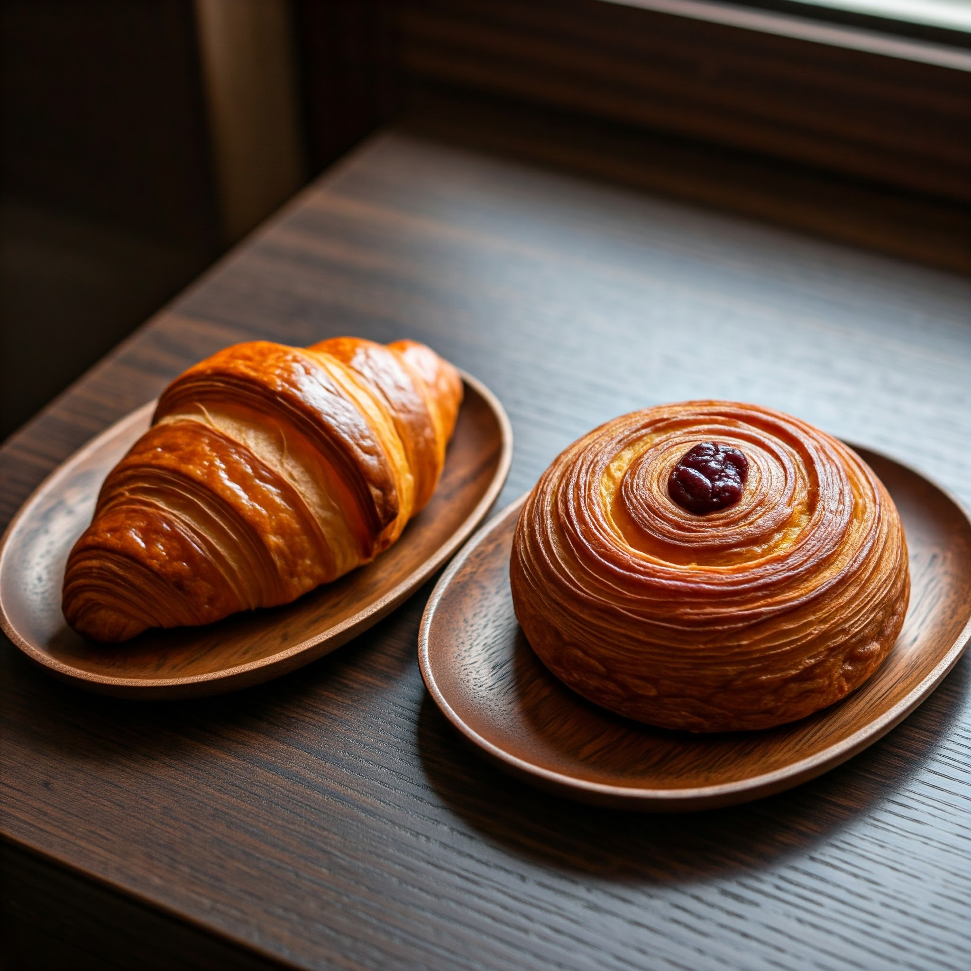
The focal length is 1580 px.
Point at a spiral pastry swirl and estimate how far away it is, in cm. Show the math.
Location: (711, 573)
Edge pixels: (513, 564), (909, 579)
Apparent span = √((909 − 513)² + (579 − 564)²) = 396 px
Actual span ≈ 10.8 cm
Distance from the camera = focal length × actual span ÷ apparent span = 1580 × 10.8 ÷ 396 = 43.1 cm
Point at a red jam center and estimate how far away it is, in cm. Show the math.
Location: (709, 478)
Edge pixels: (671, 497), (746, 458)
Apparent span = √((746 − 671)² + (497 − 458)²) = 85 px
Actual span ≈ 2.4 cm
Distance from the camera = focal length × actual span ÷ apparent span = 1580 × 2.4 ÷ 85 = 44.6 cm
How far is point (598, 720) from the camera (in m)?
0.438
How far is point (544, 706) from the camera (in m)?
0.444
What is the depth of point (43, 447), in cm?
56.7
